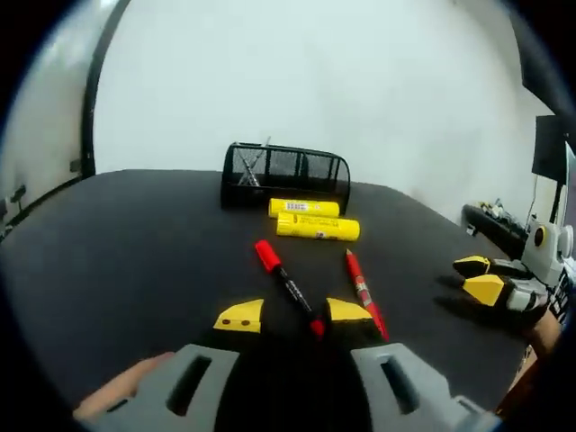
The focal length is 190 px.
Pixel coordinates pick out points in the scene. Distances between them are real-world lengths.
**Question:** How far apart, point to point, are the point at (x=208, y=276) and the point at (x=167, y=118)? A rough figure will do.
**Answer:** About 56 cm

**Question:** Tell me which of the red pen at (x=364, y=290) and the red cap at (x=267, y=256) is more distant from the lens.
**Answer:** The red cap

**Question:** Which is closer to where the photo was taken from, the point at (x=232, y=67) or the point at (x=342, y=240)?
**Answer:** The point at (x=342, y=240)

